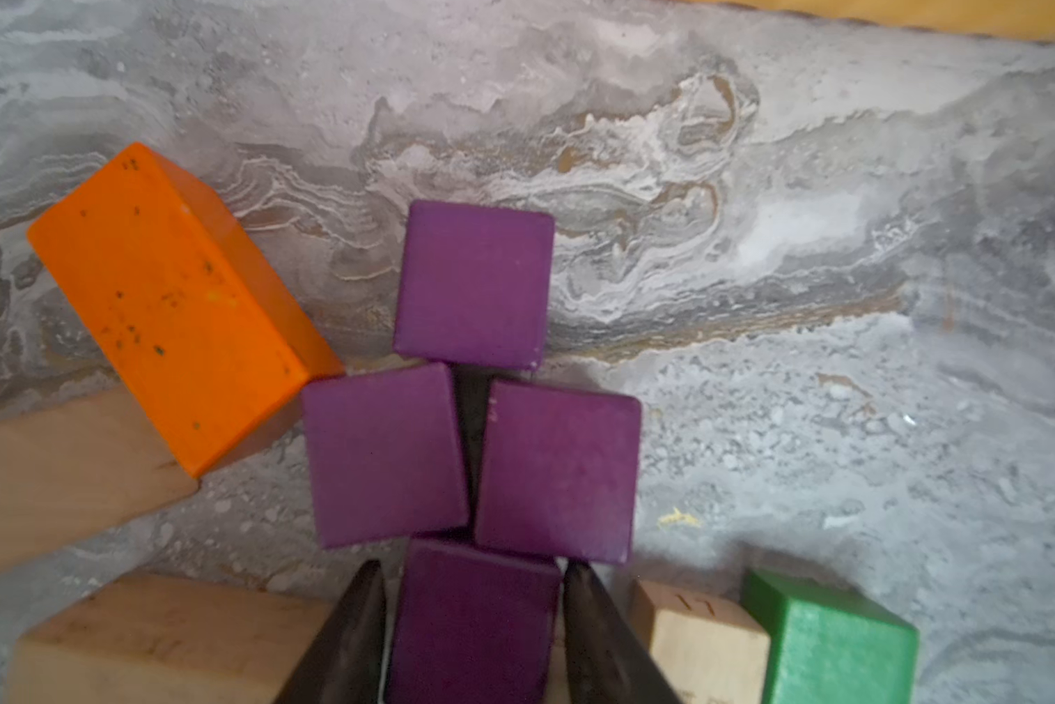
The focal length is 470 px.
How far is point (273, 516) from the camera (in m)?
0.117
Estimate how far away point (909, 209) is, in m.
0.121
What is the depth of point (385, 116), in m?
0.125
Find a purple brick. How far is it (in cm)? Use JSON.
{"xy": [469, 634], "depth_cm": 8.6}
